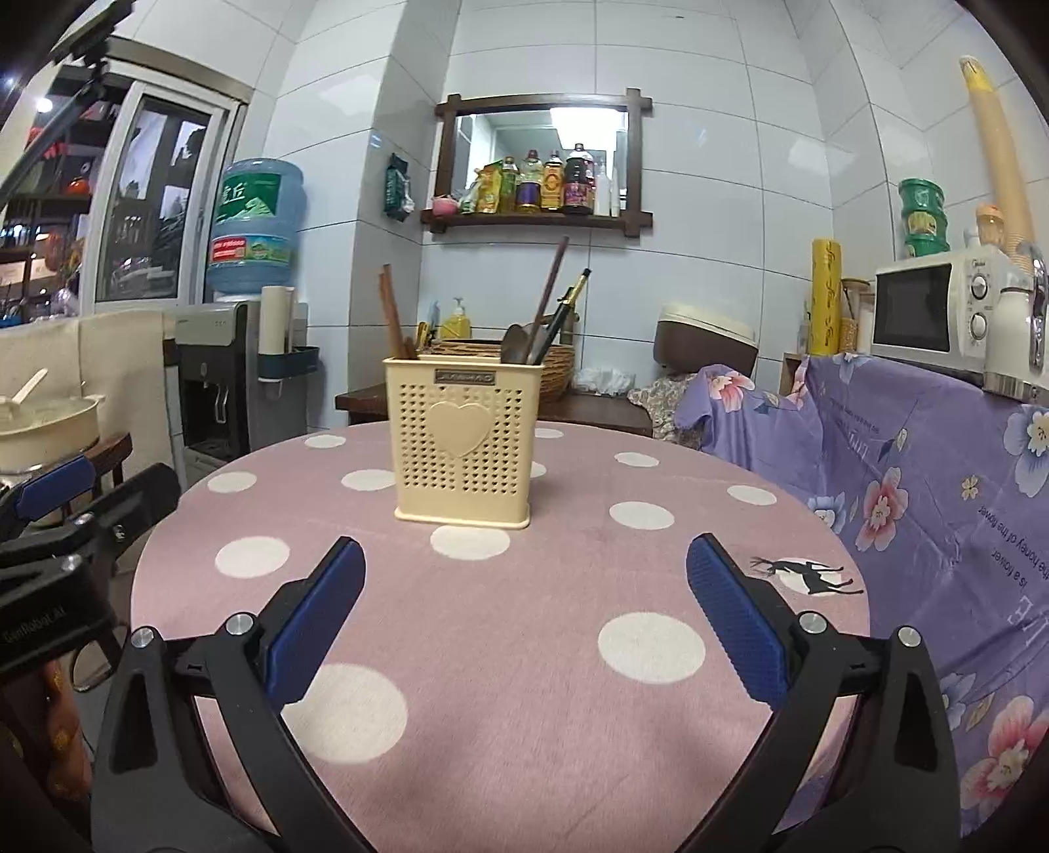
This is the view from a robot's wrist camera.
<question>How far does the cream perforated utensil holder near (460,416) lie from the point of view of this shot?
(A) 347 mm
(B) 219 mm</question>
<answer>(A) 347 mm</answer>
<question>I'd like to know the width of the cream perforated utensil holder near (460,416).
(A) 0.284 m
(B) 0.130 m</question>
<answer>(B) 0.130 m</answer>
